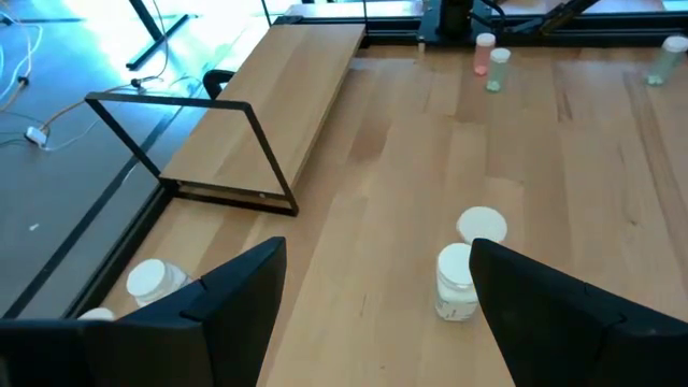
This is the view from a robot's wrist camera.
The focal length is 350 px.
[INFO] the white bottle at (457, 296) forward offset from the fingertips along the gripper's pointing direction: 156 millimetres.
[INFO] finger alignment to the white bottle at (457, 296): 85 millimetres to the right, 127 millimetres down.
